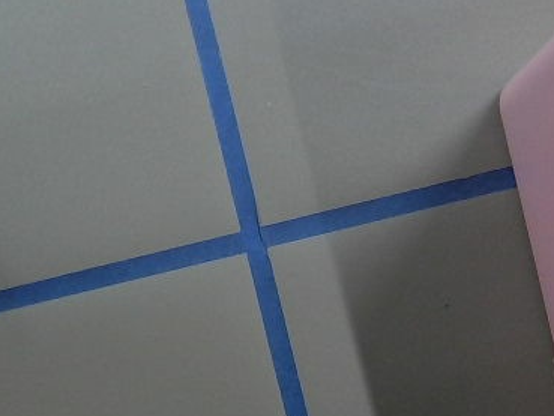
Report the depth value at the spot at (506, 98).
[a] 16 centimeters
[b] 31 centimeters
[b] 31 centimeters

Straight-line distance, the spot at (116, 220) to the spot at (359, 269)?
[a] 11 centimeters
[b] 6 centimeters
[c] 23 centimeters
[a] 11 centimeters

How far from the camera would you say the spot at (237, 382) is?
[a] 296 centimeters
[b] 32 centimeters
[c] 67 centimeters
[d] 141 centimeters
[b] 32 centimeters

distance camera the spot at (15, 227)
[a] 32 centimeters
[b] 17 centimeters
[a] 32 centimeters

